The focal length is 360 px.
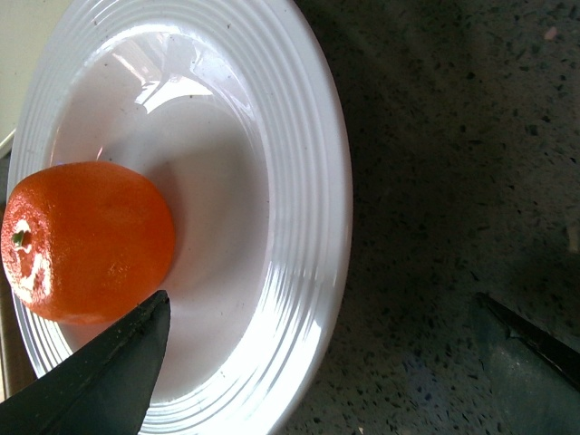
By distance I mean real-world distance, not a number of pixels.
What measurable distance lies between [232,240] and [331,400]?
73 millimetres

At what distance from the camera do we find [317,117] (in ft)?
0.338

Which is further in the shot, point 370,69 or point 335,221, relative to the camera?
point 370,69

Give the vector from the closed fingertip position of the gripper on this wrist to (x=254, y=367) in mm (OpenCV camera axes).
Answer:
(-20, 26, 19)

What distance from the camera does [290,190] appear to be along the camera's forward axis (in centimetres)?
11.3

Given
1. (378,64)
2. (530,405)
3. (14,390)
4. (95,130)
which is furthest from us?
(14,390)

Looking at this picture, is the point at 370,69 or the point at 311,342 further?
the point at 370,69

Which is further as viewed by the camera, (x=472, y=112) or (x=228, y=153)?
(x=228, y=153)

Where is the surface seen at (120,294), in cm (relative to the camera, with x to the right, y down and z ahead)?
(-7.1, 3.0, 14.9)

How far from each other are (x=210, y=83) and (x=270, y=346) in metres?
0.109

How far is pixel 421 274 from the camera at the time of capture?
11.8 centimetres

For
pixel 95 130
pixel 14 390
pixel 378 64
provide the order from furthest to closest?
1. pixel 14 390
2. pixel 95 130
3. pixel 378 64

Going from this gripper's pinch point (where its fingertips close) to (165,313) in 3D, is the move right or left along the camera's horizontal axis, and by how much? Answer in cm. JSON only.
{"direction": "left", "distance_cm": 4.2}

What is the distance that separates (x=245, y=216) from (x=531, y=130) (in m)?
0.102

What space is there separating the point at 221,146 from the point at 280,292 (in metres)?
0.075

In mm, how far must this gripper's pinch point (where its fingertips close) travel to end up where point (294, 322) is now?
13

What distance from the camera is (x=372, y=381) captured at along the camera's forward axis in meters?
0.126

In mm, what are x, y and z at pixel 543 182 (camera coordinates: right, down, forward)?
(71, -11, 101)

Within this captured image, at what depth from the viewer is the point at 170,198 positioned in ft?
0.573

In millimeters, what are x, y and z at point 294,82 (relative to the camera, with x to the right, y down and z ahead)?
(1, -42, 108)

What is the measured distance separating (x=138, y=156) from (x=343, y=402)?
0.503ft

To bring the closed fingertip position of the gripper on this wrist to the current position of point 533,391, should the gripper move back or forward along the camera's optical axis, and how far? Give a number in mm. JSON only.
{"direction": "back", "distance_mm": 22}

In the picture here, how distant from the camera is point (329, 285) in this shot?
3.98 inches

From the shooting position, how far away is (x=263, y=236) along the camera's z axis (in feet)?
0.473

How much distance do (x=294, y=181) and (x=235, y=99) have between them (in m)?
0.056

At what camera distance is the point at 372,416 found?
0.126 meters

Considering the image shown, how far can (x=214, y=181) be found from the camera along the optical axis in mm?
160
